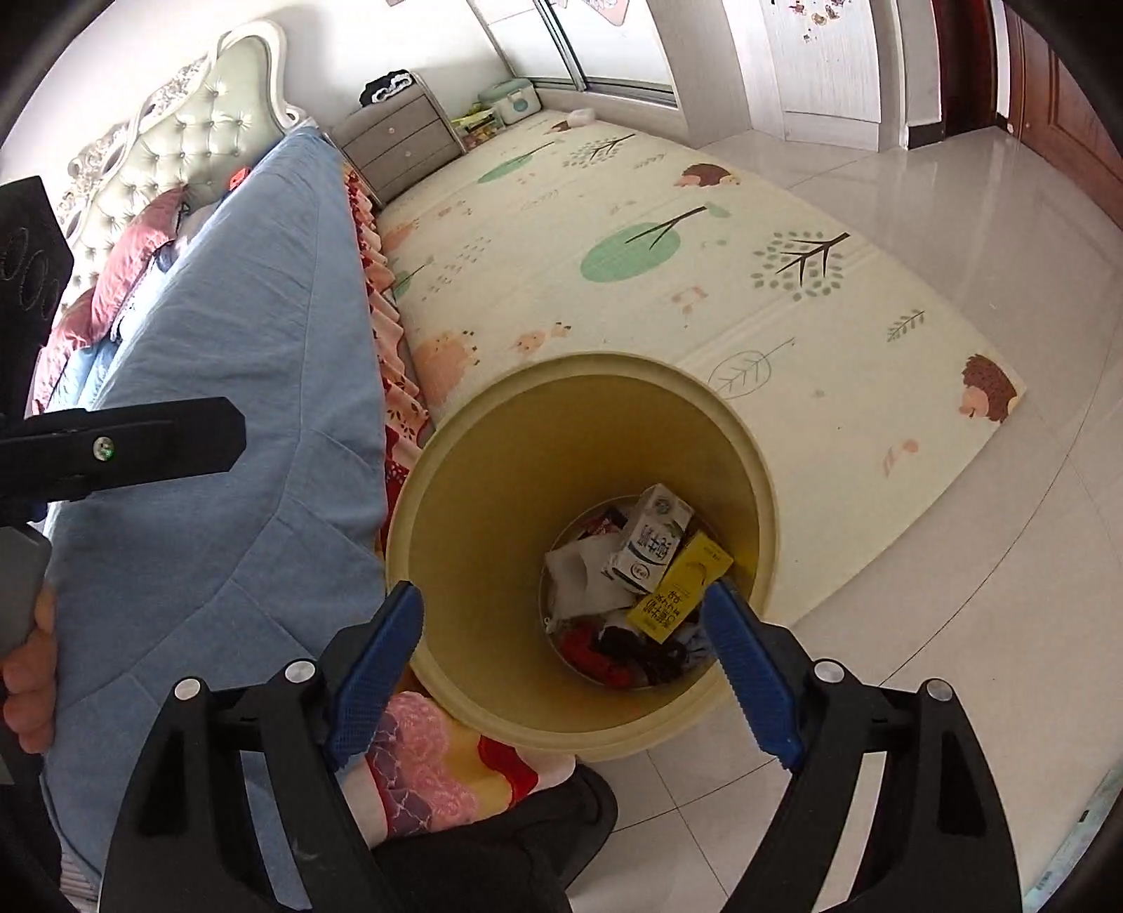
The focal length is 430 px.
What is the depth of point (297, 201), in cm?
56.9
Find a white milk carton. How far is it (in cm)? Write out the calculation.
Location: (650, 539)
Endpoints: (624, 526), (676, 552)
Span in pixels = √((676 − 624)² + (552 − 526)²) = 58 px
Physical span ≈ 6.3 cm
Depth = focal length × physical span / span in pixels = 430 × 6.3 / 58 = 46.7 cm
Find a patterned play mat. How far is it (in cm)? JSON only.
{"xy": [667, 239], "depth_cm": 73.6}
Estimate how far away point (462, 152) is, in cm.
136.9
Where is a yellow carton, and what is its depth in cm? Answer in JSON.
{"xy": [679, 587], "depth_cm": 42.9}
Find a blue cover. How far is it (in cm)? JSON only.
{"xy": [232, 366], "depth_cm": 27.0}
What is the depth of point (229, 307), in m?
0.30
